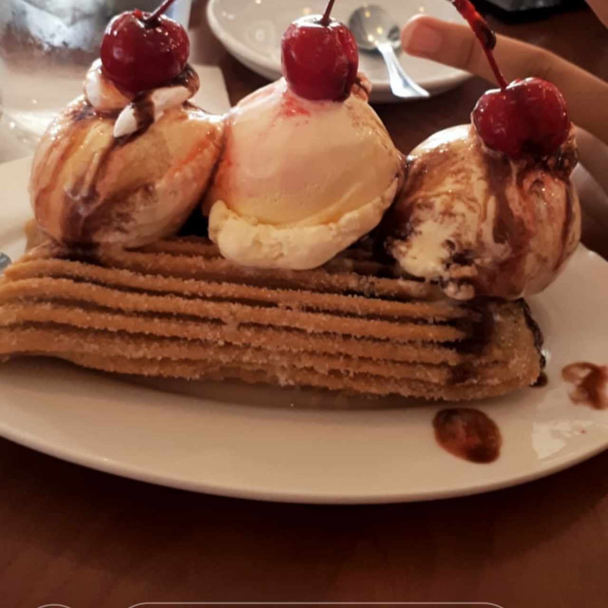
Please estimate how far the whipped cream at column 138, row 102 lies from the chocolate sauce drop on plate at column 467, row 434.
The chocolate sauce drop on plate at column 467, row 434 lies at a distance from the whipped cream at column 138, row 102 of about 12.7 centimetres.
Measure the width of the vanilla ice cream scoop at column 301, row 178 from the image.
The vanilla ice cream scoop at column 301, row 178 is roughly 5.7 centimetres across.
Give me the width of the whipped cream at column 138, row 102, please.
The estimated width of the whipped cream at column 138, row 102 is 2.9 centimetres.
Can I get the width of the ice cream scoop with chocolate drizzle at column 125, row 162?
Side to side, the width of the ice cream scoop with chocolate drizzle at column 125, row 162 is about 5.4 centimetres.
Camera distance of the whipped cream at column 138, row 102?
The distance from the camera to the whipped cream at column 138, row 102 is 26.5 centimetres.
